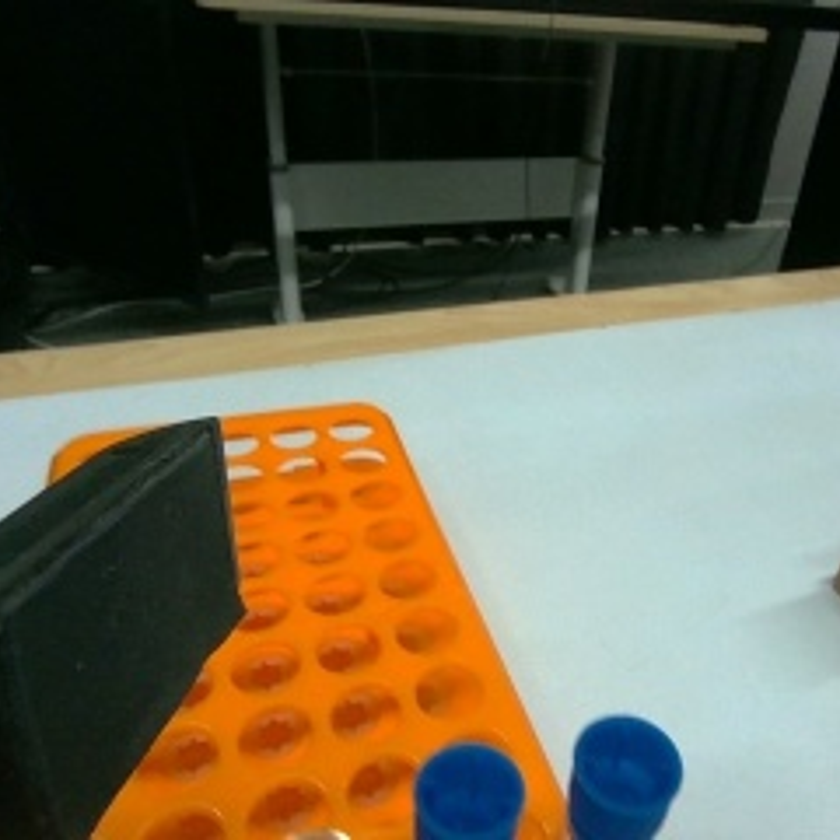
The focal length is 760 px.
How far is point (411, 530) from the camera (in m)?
0.26
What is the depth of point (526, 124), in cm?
208.7
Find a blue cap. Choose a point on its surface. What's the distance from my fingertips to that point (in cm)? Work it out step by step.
Where the fingertips would meet: at (597, 472), depth ≈ 11.4 cm
Blue cap: at (628, 761), depth ≈ 11.5 cm
Forward = object depth - fingertip depth = 11.5 - 11.4 = 0.1 cm
Right of the fingertips ≈ 0.5 cm
Down from the fingertips ≈ 4.4 cm
Straight-line distance = sqrt(forward^2 + right^2 + down^2) = sqrt(0.1^2 + 0.5^2 + 4.4^2) = 4.4 cm
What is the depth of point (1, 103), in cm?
164.0
